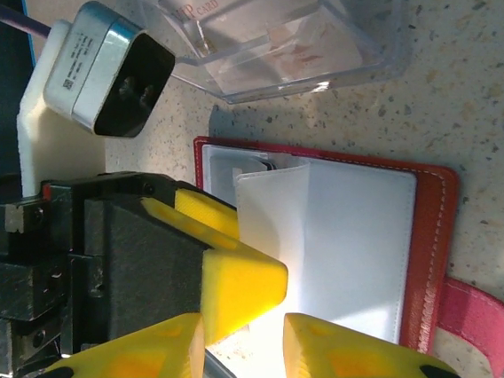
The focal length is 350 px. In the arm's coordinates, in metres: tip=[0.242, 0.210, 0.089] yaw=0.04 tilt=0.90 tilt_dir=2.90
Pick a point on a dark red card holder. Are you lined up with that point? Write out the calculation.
Dark red card holder: pixel (437, 252)
Where the gripper would land, going straight down: (381, 260)
Error right in the image: about 0.018 m
Error up in the image: about 0.008 m
Image right, in the arm's axes = (cos(yaw), sin(yaw)) = (cos(0.04), sin(0.04)) = (0.999, 0.040)
Image up, in the arm's axes = (-sin(yaw), cos(yaw)) = (-0.040, 0.999)
Move = error right * image right + error up * image up = 0.018 * (0.999, 0.040) + 0.008 * (-0.040, 0.999) = (0.018, 0.009) m
Goal = tip + move = (0.242, 0.210) + (0.018, 0.009) = (0.260, 0.219) m
Length of the move = sqrt(0.018^2 + 0.009^2) = 0.02012 m
Lined up (within 0.02 m)? 0.02012 >= 0.02, so no
